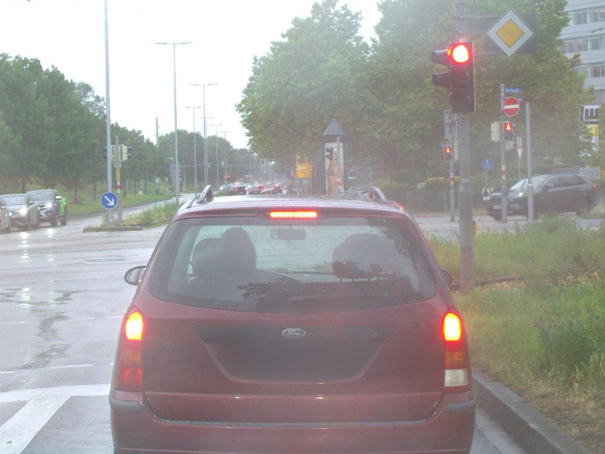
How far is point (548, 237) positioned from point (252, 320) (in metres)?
16.8

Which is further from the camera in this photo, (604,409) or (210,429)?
(604,409)

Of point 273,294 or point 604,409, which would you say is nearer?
point 273,294

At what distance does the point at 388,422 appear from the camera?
612 cm

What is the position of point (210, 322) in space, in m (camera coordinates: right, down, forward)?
(-0.39, 0.40, 6.11)

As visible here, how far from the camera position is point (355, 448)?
19.7 feet

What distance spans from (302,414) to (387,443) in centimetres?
37

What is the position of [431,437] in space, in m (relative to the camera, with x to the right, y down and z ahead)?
(0.54, 0.87, 6.07)

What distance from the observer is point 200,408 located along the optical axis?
6116 millimetres

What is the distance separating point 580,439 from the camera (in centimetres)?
814

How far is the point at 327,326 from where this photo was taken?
611 cm

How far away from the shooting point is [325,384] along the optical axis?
609cm

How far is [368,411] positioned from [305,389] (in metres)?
0.28

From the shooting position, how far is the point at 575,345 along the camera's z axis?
970 centimetres

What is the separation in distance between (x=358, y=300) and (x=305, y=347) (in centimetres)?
30

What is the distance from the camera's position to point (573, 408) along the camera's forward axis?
355 inches

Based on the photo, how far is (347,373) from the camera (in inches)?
239

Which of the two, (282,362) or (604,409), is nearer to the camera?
(282,362)

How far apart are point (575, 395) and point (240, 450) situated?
13.3 feet

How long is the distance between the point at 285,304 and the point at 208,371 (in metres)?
0.43

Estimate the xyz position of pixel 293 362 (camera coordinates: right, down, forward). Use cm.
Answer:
(-4, 56, 607)
